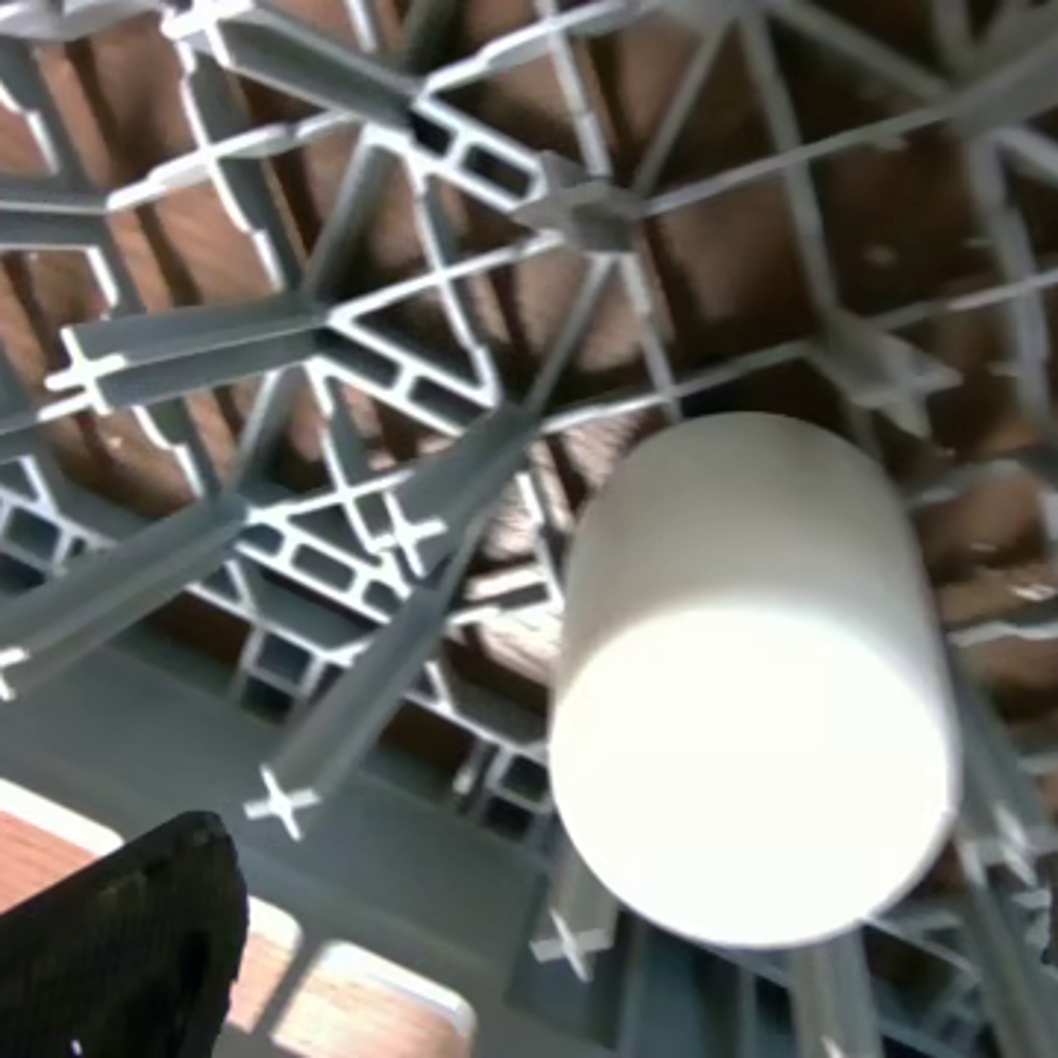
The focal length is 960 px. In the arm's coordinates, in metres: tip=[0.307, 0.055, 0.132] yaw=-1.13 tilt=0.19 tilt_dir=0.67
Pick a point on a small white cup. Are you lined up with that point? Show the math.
Small white cup: at (750, 683)
Where the gripper would land: (652, 709)
Offset right in the image ~ 0.013 m
Offset up in the image ~ 0.005 m
Image right, in the arm's axes = (cos(yaw), sin(yaw)) = (cos(-1.13), sin(-1.13)) = (0.427, -0.904)
Image up, in the arm's axes = (-sin(yaw), cos(yaw)) = (0.904, 0.427)
Move = offset right * image right + offset up * image up = 0.013 * (0.427, -0.904) + 0.005 * (0.904, 0.427) = (0.010, -0.010) m
Goal = tip + move = (0.307, 0.055) + (0.010, -0.010) = (0.317, 0.045) m
Length of the move = sqrt(0.010**2 + (-0.010)**2) = 0.014 m
Lined up (within 0.02 m)? 0.014 < 0.02, so yes
